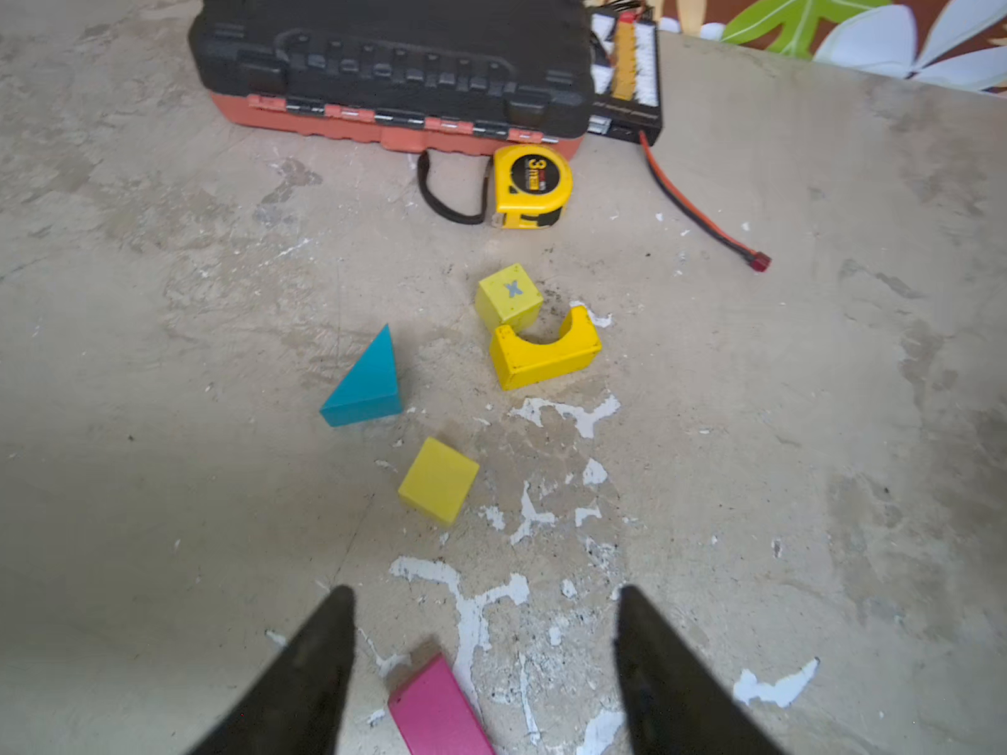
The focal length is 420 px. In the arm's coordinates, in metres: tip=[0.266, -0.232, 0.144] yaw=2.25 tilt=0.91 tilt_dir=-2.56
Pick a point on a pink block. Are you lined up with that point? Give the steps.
Pink block: pixel (428, 706)
Where the gripper would land if it went straight down: (448, 601)
Error right in the image ≈ -0.008 m
Error up in the image ≈ -0.039 m
Image right, in the arm's axes = (cos(yaw), sin(yaw)) = (cos(2.25), sin(2.25)) = (-0.628, 0.778)
Image up, in the arm's axes = (-sin(yaw), cos(yaw)) = (-0.778, -0.628)
Move = error right * image right + error up * image up = -0.008 * (-0.628, 0.778) + (-0.039) * (-0.778, -0.628) = (0.035, 0.018) m
Goal = tip + move = (0.266, -0.232) + (0.035, 0.018) = (0.301, -0.214) m
Distance to move = sqrt(0.035^2 + 0.018^2) = 0.039 m
Lined up (within 0.02 m)? 0.039 >= 0.02, so no
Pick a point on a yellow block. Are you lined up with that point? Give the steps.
Yellow block: pixel (528, 363)
Where the gripper would land if it went straight down: (448, 601)
Error right in the image ≈ 0.040 m
Error up in the image ≈ 0.110 m
Image right, in the arm's axes = (cos(yaw), sin(yaw)) = (cos(2.25), sin(2.25)) = (-0.628, 0.778)
Image up, in the arm's axes = (-sin(yaw), cos(yaw)) = (-0.778, -0.628)
Move = error right * image right + error up * image up = 0.040 * (-0.628, 0.778) + 0.110 * (-0.778, -0.628) = (-0.111, -0.038) m
Goal = tip + move = (0.266, -0.232) + (-0.111, -0.038) = (0.155, -0.270) m
Distance to move = sqrt((-0.111)^2 + (-0.038)^2) = 0.117 m
Lined up (within 0.02 m)? 0.117 >= 0.02, so no
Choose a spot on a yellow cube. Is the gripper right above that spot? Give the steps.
Yellow cube: pixel (436, 486)
Where the gripper would land if it went straight down: (448, 601)
Error right in the image ≈ -0.009 m
Error up in the image ≈ 0.047 m
Image right, in the arm's axes = (cos(yaw), sin(yaw)) = (cos(2.25), sin(2.25)) = (-0.628, 0.778)
Image up, in the arm's axes = (-sin(yaw), cos(yaw)) = (-0.778, -0.628)
Move = error right * image right + error up * image up = -0.009 * (-0.628, 0.778) + 0.047 * (-0.778, -0.628) = (-0.031, -0.037) m
Goal = tip + move = (0.266, -0.232) + (-0.031, -0.037) = (0.235, -0.269) m
Distance to move = sqrt((-0.031)^2 + (-0.037)^2) = 0.048 m
Lined up (within 0.02 m)? 0.048 >= 0.02, so no
